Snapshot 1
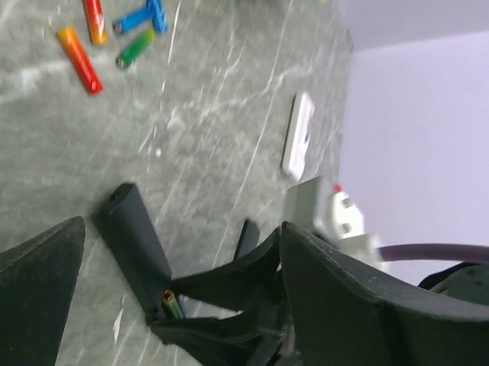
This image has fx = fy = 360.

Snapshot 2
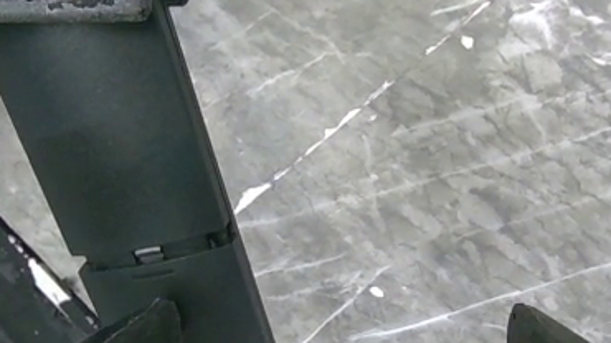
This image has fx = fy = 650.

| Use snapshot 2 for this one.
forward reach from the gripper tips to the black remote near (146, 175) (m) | 0.018 |
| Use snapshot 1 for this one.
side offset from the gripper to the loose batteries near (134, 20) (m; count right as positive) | -0.042 |
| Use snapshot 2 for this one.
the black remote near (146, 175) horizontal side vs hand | left |
